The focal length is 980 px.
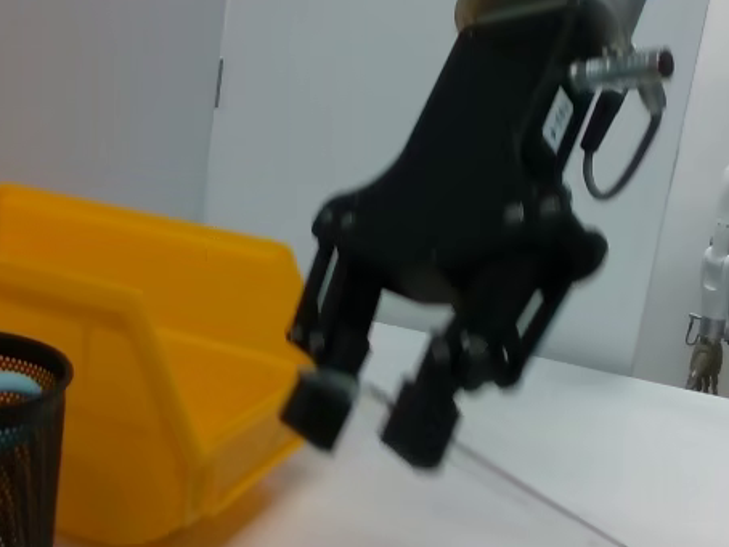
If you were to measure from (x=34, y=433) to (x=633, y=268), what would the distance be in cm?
58.2

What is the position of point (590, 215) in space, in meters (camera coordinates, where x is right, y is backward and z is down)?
(0.183, -0.795, -0.047)

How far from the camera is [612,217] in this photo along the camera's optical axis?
2.598 feet

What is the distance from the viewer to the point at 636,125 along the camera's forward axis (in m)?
0.773

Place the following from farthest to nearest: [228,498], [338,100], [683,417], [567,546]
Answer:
[338,100], [683,417], [567,546], [228,498]

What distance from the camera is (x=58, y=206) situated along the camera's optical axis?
0.550 m

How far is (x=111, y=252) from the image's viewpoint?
538mm

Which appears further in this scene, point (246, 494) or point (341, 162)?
point (341, 162)

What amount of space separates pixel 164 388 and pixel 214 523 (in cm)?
10.4

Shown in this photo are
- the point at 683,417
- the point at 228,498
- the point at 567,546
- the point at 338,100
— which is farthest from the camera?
the point at 338,100

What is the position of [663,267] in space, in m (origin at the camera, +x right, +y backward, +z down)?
(0.763, -2.505, -0.017)

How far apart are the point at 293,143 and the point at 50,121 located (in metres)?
0.261

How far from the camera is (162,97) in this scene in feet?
2.591

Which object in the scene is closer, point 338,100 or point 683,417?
point 683,417

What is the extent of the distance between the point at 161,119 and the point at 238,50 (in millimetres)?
116

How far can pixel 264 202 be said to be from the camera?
2.906 feet

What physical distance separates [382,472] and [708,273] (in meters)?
1.924

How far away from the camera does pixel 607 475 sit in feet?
1.934

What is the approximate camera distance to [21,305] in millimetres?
410

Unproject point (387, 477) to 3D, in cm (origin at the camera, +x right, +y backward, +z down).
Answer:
(1.3, -54.1, 11.2)

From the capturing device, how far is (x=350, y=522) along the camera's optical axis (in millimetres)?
484

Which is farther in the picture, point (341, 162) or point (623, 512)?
point (341, 162)

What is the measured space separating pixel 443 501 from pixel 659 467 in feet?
0.548
